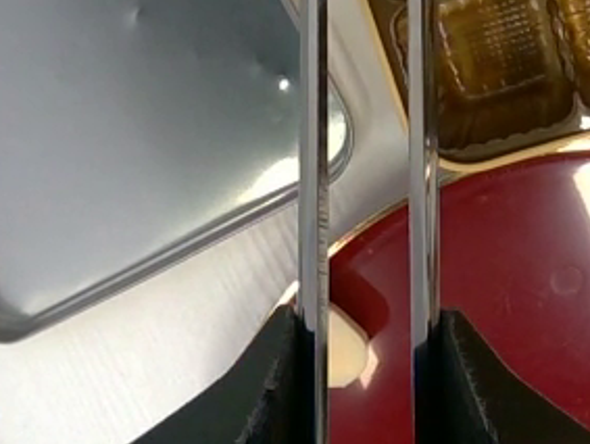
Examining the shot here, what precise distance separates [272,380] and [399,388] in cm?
21.4

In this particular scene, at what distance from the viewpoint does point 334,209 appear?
0.298 metres

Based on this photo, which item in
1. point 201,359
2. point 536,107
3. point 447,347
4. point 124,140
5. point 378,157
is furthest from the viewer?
point 201,359

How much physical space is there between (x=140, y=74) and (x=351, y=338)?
12.2 cm

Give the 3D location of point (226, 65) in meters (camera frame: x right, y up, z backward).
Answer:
(-0.024, 0.055, -0.294)

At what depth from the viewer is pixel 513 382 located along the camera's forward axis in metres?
0.103

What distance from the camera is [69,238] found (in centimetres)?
33.3

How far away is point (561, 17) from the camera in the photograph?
0.809 ft

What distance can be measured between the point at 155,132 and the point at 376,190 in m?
0.085

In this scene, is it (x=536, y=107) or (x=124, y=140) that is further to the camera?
(x=124, y=140)

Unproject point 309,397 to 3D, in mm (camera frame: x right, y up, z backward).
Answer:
(2, -27, -126)

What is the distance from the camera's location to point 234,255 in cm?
31.6

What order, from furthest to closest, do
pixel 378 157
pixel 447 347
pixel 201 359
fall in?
1. pixel 201 359
2. pixel 378 157
3. pixel 447 347

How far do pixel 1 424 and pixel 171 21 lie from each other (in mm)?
196

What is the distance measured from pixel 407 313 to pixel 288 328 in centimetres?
17.6

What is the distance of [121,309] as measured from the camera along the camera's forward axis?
1.107 feet

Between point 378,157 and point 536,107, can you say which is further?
point 378,157

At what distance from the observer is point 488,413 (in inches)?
3.59

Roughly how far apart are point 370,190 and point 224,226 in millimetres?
58

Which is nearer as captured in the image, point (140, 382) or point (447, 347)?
point (447, 347)

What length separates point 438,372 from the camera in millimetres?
127

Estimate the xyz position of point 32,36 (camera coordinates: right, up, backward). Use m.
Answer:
(-0.095, 0.068, -0.311)

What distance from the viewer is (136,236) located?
32.5 centimetres
